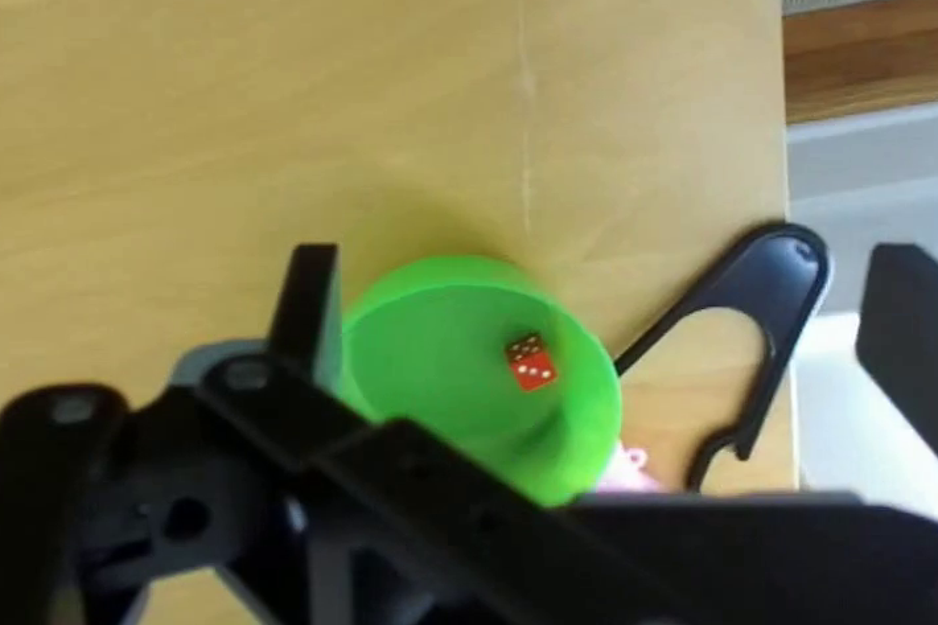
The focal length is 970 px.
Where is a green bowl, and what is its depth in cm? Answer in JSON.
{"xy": [437, 319], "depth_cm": 38.7}
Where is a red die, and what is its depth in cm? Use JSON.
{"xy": [526, 352], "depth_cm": 38.0}
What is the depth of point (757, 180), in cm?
37.3
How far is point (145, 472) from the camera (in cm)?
10.9
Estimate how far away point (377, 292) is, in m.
0.362
